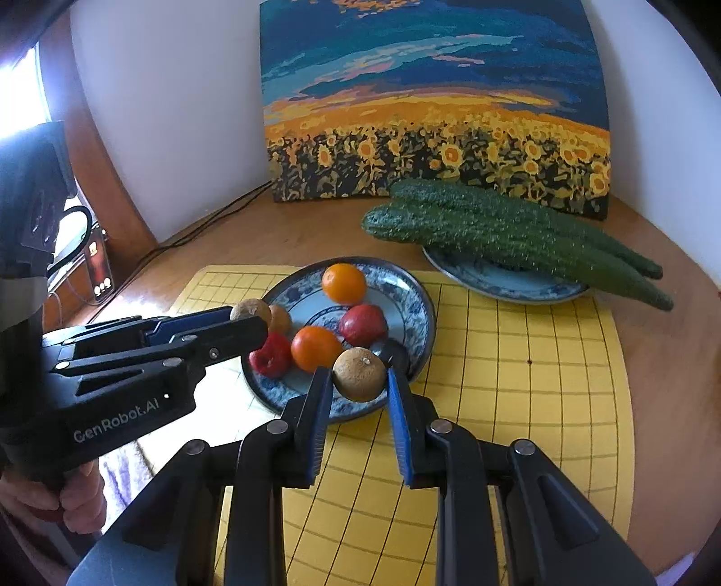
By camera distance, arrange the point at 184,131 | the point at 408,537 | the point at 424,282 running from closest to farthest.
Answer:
the point at 408,537, the point at 424,282, the point at 184,131

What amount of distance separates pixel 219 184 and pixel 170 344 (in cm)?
47.4

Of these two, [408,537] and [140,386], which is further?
[408,537]

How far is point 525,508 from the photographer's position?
0.04 m

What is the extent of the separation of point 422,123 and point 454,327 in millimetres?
253

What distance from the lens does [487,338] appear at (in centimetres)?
18.3

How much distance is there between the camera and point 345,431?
16.0 centimetres

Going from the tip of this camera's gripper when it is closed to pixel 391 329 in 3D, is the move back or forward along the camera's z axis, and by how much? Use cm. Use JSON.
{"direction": "forward", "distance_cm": 7.1}

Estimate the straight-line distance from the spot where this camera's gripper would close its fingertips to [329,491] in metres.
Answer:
0.08

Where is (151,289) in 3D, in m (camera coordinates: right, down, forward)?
(-0.331, -0.022, 0.344)

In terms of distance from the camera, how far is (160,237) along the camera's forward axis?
1.488ft

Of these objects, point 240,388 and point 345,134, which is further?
point 345,134

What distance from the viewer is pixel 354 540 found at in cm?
11.2

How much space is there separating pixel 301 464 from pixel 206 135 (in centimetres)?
54.1

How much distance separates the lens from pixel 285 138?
0.35 metres

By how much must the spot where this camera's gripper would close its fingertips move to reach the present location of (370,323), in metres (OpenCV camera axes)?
(0.005, -0.023, 0.045)

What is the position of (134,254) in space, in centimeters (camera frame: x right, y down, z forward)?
(-47.6, -10.0, 42.9)

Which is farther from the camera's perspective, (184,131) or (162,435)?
(184,131)

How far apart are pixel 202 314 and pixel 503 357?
0.634 ft

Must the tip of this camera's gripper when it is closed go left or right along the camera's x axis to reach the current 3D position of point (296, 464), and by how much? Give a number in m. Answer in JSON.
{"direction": "left", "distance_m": 0.019}

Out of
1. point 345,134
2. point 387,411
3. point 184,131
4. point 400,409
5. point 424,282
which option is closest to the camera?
point 400,409

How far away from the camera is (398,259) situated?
264 mm

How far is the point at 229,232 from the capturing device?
39.3 centimetres

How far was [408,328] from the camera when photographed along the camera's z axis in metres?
0.20

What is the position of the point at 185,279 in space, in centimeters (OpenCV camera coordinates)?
(-24.7, -3.3, 33.3)

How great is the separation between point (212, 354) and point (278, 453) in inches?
2.47

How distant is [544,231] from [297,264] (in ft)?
0.78
